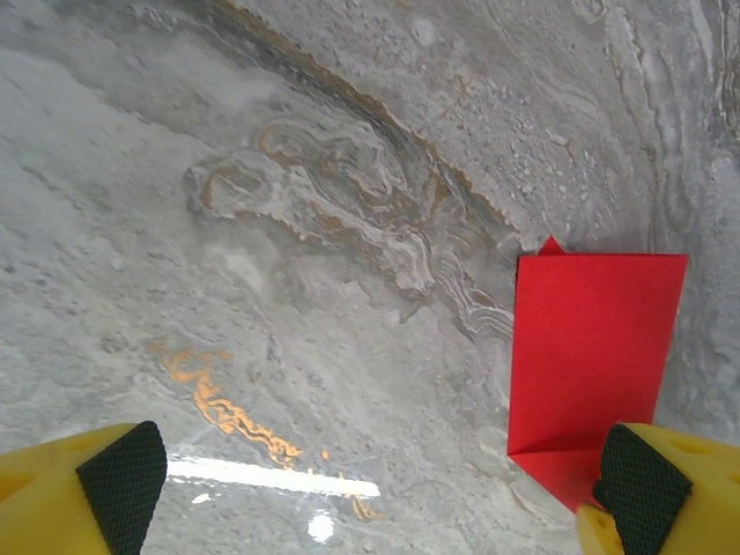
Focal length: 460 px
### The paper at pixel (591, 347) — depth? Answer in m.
0.238 m.

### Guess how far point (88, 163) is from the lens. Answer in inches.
5.4 in.

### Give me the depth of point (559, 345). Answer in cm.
23.0 cm.

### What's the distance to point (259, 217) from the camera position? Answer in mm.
161 mm.

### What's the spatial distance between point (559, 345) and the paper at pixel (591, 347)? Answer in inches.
0.9 in.

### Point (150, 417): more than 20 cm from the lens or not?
Nope.

